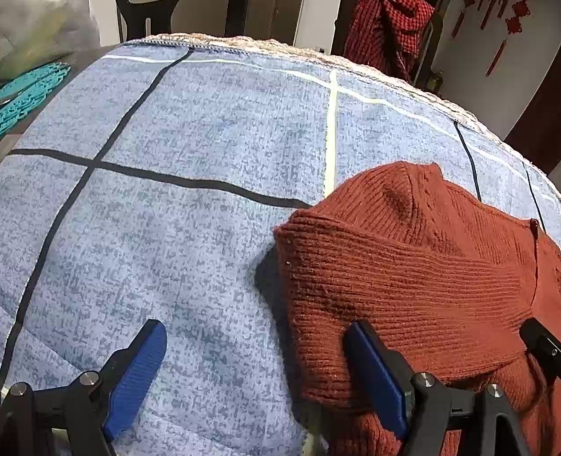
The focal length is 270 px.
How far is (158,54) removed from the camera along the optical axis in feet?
0.734

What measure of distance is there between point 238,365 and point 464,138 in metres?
0.310

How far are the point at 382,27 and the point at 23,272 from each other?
1.023 metres

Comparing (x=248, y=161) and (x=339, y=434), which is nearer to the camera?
(x=339, y=434)

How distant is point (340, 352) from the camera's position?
0.328ft

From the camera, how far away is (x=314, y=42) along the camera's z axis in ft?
3.701

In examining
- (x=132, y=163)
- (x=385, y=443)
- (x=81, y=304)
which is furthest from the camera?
(x=132, y=163)

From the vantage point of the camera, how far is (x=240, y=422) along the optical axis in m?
0.089

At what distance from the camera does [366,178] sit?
0.553 feet

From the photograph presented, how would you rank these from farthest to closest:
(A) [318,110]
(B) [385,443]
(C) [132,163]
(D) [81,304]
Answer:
(A) [318,110] > (C) [132,163] > (D) [81,304] > (B) [385,443]

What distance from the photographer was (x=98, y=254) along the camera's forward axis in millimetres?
114

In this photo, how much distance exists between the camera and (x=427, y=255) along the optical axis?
5.31 inches

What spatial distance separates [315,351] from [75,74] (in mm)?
398

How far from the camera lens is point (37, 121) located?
0.153 m

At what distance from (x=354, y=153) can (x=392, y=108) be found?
8.7 cm

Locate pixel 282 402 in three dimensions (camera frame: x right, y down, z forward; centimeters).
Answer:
(0.2, 7.2, 9.7)

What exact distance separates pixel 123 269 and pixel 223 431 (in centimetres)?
8.8

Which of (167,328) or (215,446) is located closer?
(215,446)

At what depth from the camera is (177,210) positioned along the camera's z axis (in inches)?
5.44

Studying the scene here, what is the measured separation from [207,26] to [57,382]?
594 mm

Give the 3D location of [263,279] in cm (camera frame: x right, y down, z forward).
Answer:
(-0.8, 2.5, 12.8)

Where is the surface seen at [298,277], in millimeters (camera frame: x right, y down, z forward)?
(8, 21, 113)
